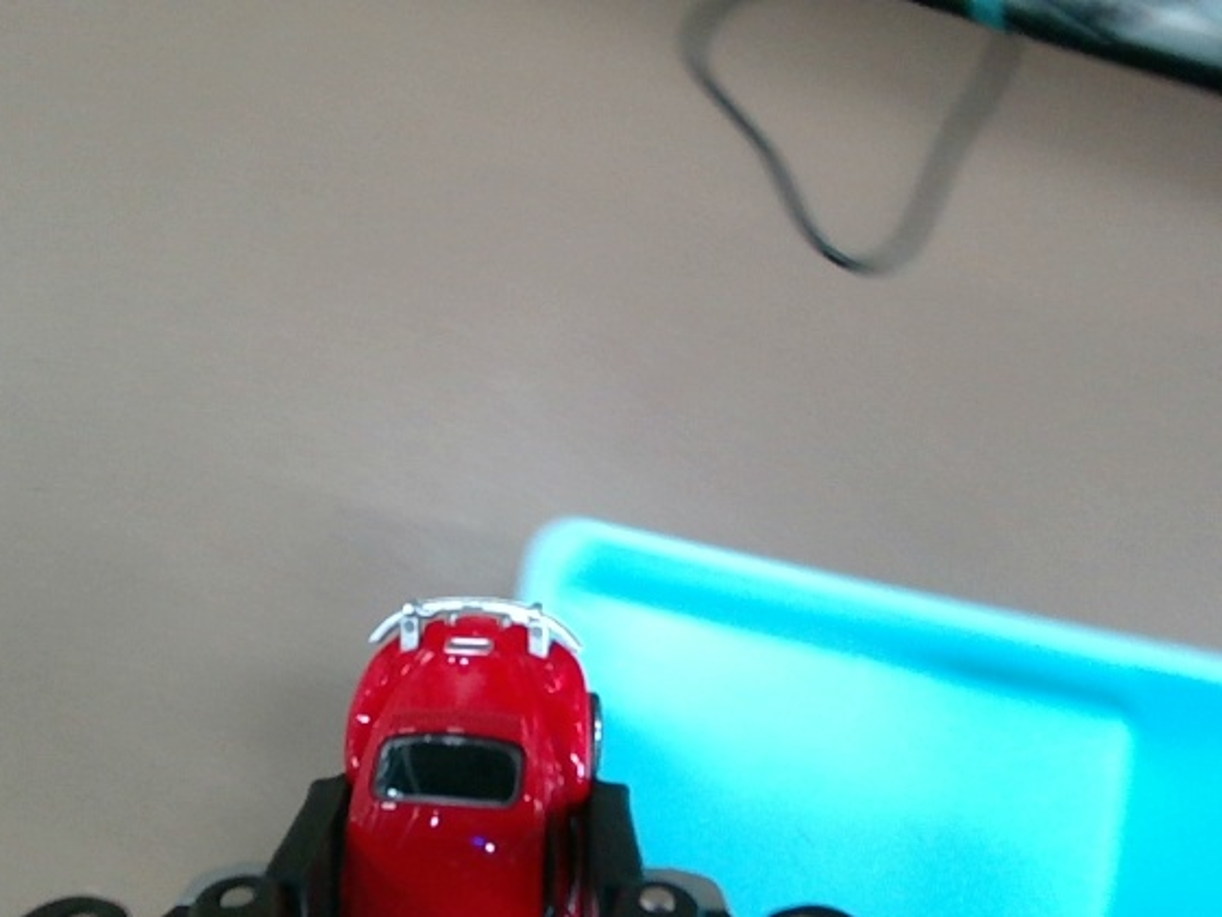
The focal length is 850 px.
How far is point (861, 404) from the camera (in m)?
0.336
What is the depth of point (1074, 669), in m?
0.281
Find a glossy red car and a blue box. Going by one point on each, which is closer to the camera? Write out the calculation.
Glossy red car: pixel (473, 728), depth: about 13.9 cm
Blue box: pixel (987, 783), depth: about 31.6 cm
Depths: 13.9 < 31.6
Answer: glossy red car
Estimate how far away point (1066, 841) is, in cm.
31.2
